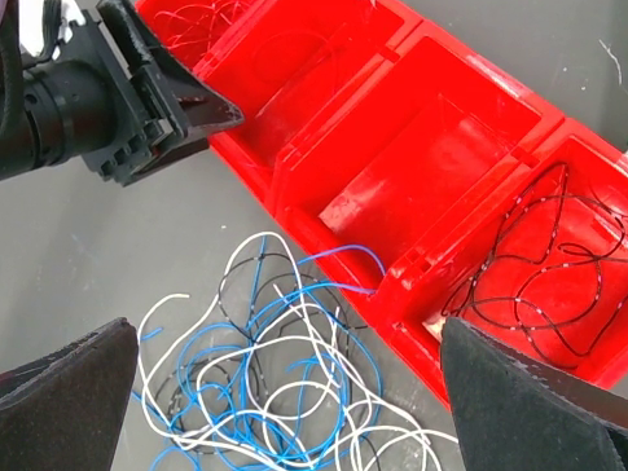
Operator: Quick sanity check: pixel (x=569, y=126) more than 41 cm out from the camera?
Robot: nope
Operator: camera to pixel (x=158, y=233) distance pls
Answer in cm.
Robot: about 49.5 cm
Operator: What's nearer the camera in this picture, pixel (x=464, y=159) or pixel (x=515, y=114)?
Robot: pixel (x=515, y=114)
